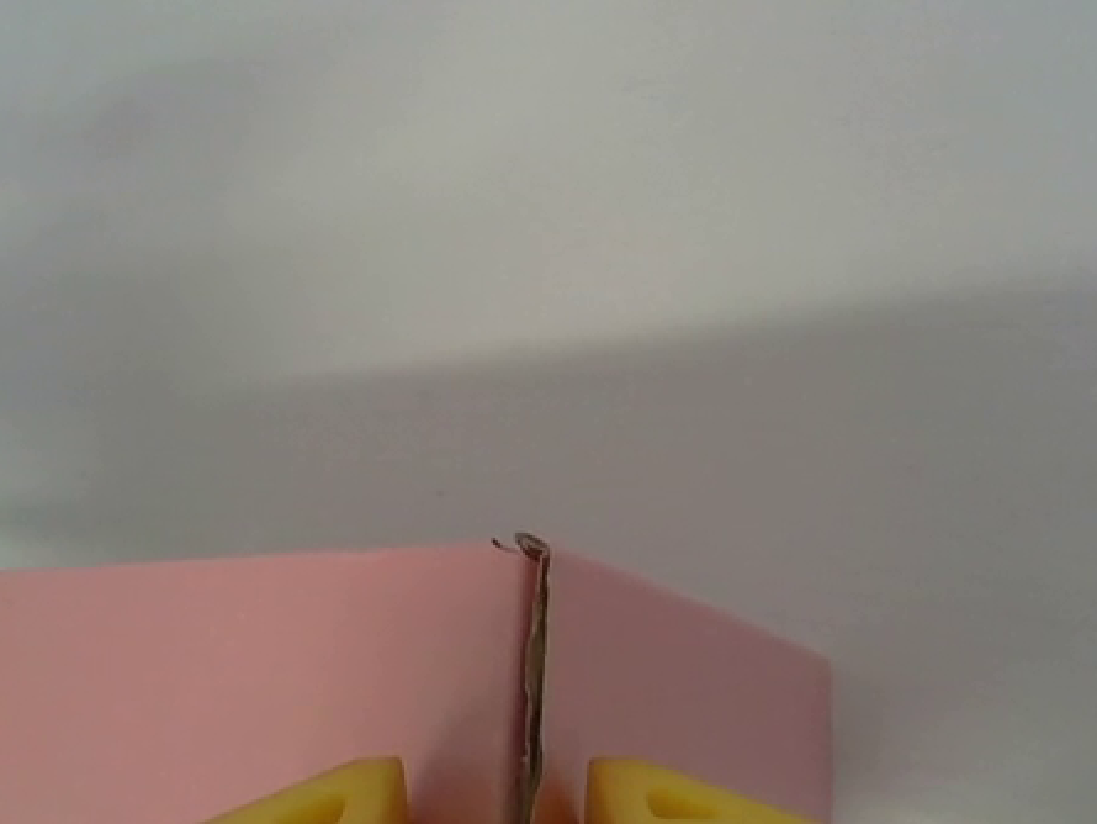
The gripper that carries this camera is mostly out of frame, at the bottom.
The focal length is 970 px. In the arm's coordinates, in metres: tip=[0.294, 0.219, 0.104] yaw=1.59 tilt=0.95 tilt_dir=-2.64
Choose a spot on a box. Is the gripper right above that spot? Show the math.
Box: pixel (195, 684)
Going straight down, the gripper lands at: (506, 813)
Error right in the image ~ -0.041 m
Error up in the image ~ 0.014 m
Image right, in the arm's axes = (cos(yaw), sin(yaw)) = (cos(1.59), sin(1.59)) = (-0.019, 1.000)
Image up, in the arm's axes = (-sin(yaw), cos(yaw)) = (-1.000, -0.019)
Move = error right * image right + error up * image up = -0.041 * (-0.019, 1.000) + 0.014 * (-1.000, -0.019) = (-0.013, -0.041) m
Goal = tip + move = (0.294, 0.219) + (-0.013, -0.041) = (0.281, 0.178) m
Distance to move = sqrt((-0.013)**2 + (-0.041)**2) = 0.043 m
Lined up (within 0.02 m)? 0.043 >= 0.02, so no
